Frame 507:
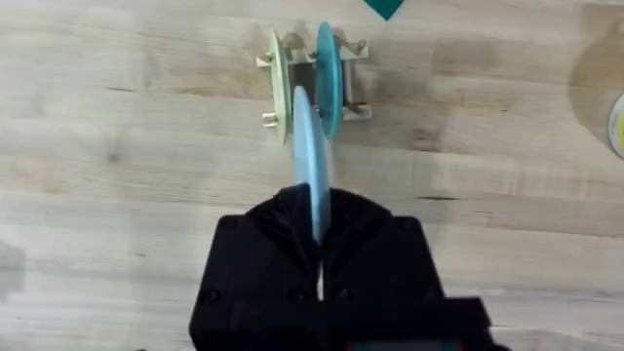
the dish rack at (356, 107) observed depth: 41.0 cm
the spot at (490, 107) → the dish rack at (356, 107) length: 16.1 cm
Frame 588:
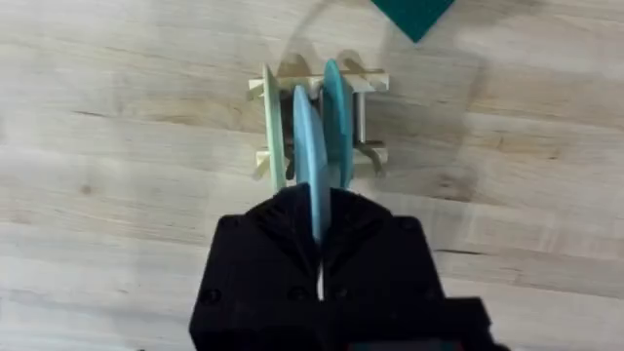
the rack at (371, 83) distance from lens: 31.8 cm
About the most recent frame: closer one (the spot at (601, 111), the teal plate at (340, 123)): The teal plate at (340, 123)
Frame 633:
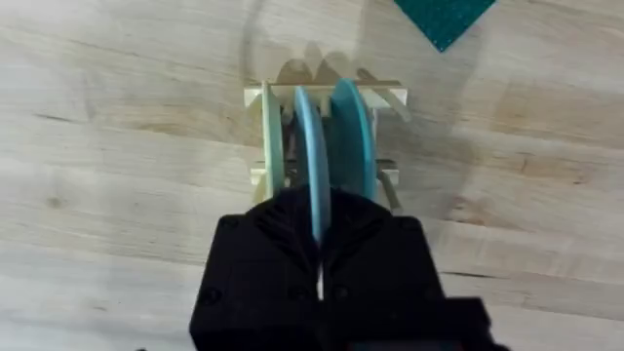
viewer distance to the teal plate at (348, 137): 21.6 cm
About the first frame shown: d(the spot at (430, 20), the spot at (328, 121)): 18.1 cm
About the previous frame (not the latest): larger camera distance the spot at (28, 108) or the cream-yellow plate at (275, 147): The spot at (28, 108)
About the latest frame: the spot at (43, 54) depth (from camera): 28.1 cm
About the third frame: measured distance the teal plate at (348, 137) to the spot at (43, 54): 25.4 cm
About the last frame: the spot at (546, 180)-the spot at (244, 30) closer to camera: The spot at (244, 30)
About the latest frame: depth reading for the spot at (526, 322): 38.2 cm
